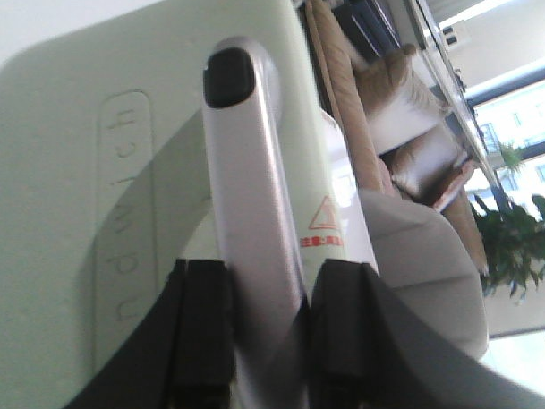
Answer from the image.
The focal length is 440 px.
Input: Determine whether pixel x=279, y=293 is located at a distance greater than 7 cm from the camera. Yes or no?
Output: yes
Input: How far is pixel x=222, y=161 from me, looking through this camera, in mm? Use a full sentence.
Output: In camera coordinates, pixel x=222, y=161 has a depth of 115 mm.
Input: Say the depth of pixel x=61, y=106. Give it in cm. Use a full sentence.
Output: The camera sees pixel x=61, y=106 at a depth of 18.9 cm.
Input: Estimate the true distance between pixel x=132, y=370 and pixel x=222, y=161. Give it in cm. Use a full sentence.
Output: The vector from pixel x=132, y=370 to pixel x=222, y=161 has a length of 5.8 cm.
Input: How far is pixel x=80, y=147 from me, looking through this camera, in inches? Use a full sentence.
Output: From the lens, pixel x=80, y=147 is about 7.0 in away.
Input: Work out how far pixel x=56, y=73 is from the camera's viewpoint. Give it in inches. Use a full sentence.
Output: From the viewpoint of this photo, pixel x=56, y=73 is 7.7 in away.
